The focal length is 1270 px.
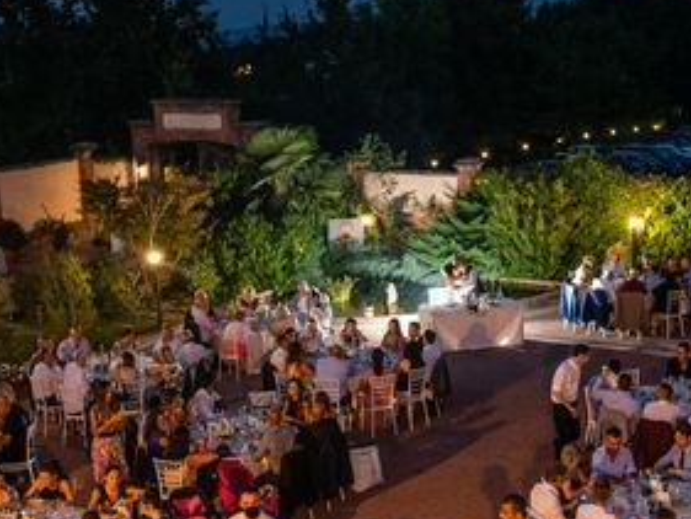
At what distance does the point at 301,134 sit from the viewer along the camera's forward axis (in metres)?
25.6

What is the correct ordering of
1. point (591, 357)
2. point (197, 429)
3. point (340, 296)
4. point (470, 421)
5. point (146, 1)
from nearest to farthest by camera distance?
point (197, 429) → point (470, 421) → point (591, 357) → point (340, 296) → point (146, 1)

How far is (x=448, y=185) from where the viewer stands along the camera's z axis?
83.4 ft

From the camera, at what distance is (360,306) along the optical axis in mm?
22458

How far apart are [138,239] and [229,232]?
6.36 feet

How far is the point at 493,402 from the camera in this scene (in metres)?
16.7

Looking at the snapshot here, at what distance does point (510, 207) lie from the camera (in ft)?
75.8

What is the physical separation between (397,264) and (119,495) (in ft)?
45.1

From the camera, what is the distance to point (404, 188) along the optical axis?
26078 millimetres

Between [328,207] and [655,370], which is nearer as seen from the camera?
[655,370]

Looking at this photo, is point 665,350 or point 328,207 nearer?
point 665,350

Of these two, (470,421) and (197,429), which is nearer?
(197,429)

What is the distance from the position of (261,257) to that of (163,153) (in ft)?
23.4

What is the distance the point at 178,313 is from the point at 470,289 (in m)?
5.24

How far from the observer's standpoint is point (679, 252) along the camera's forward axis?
2178cm

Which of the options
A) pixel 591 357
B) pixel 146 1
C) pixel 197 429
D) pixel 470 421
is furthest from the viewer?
pixel 146 1

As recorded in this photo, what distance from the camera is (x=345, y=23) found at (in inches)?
1362

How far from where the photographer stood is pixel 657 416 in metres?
12.5

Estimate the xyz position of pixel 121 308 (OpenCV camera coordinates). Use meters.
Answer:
(-3.82, 0.85, 21.73)

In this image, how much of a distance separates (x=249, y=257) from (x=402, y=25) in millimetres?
15953

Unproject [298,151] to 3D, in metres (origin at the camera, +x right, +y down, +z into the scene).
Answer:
(-0.91, -2.12, 25.25)

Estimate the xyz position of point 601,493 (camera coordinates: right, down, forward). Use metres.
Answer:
(2.02, 1.84, 9.86)

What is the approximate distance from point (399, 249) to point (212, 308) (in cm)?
550
